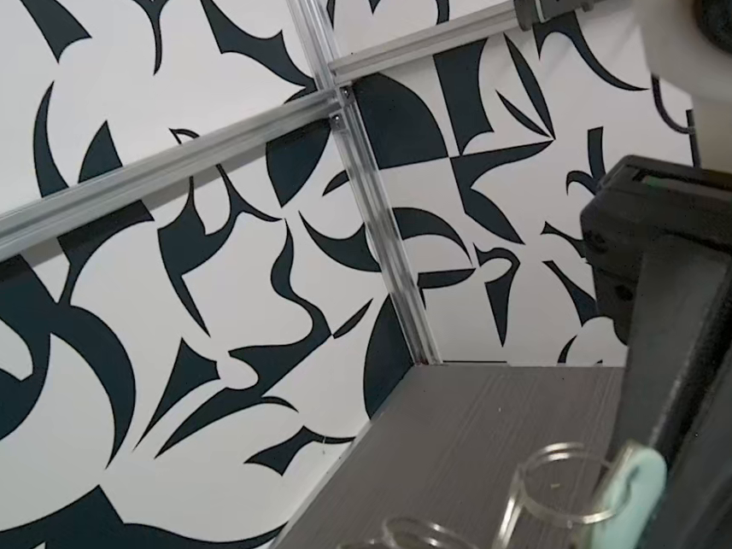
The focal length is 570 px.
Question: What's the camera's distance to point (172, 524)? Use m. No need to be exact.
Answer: About 0.66 meters from the camera.

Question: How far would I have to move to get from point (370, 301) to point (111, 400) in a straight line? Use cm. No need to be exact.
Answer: About 40 centimeters, straight-line.

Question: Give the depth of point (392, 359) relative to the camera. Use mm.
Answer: The camera is 955 millimeters from point (392, 359).

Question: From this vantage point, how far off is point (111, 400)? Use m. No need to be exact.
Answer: I'd say 0.62 meters.

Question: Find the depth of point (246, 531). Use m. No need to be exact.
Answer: I'd say 0.72 meters.

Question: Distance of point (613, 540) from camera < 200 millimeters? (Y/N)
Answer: Y

